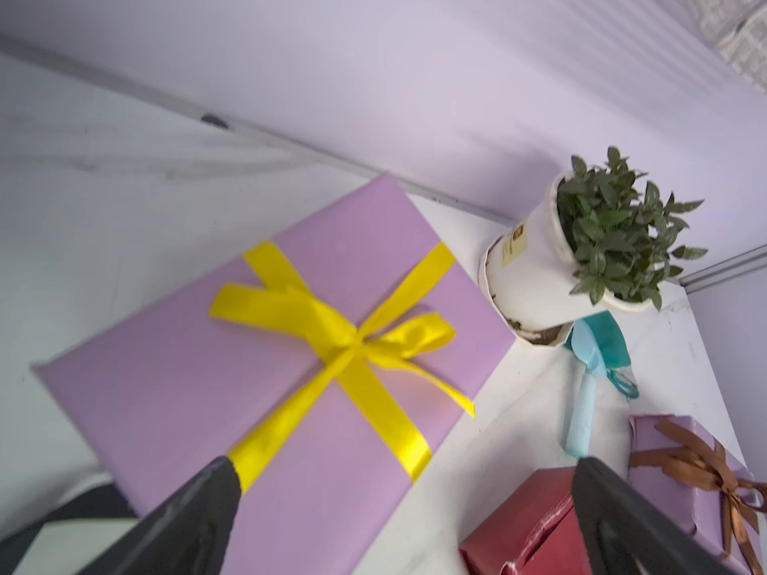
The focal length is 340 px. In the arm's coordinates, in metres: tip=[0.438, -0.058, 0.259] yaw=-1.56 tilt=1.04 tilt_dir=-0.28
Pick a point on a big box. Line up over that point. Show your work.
Big box: pixel (171, 385)
Where the gripper would land: (323, 479)
Offset right in the image ≈ -0.079 m
Offset up in the image ≈ 0.037 m
Image right, in the arm's axes = (cos(yaw), sin(yaw)) = (cos(-1.56), sin(-1.56)) = (0.011, -1.000)
Image up, in the arm's axes = (-sin(yaw), cos(yaw)) = (1.000, 0.011)
Move = offset right × image right + offset up × image up = -0.079 × (0.011, -1.000) + 0.037 × (1.000, 0.011) = (0.036, 0.079) m
Goal = tip + move = (0.438, -0.058) + (0.036, 0.079) = (0.474, 0.021) m
Distance to move = √(0.036² + 0.079²) = 0.087 m
Lined up before moving (within 0.02 m)? 0.087 ≥ 0.02, so no
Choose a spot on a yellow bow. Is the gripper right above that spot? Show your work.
Yellow bow: pixel (354, 342)
Where the gripper would land: (323, 479)
Offset right in the image ≈ 0.008 m
Offset up in the image ≈ 0.068 m
Image right, in the arm's axes = (cos(yaw), sin(yaw)) = (cos(-1.56), sin(-1.56)) = (0.011, -1.000)
Image up, in the arm's axes = (-sin(yaw), cos(yaw)) = (1.000, 0.011)
Move = offset right × image right + offset up × image up = 0.008 × (0.011, -1.000) + 0.068 × (1.000, 0.011) = (0.068, -0.007) m
Goal = tip + move = (0.438, -0.058) + (0.068, -0.007) = (0.506, -0.065) m
Distance to move = √(0.068² + (-0.007)²) = 0.068 m
Lined up (within 0.02 m)? 0.068 ≥ 0.02, so no
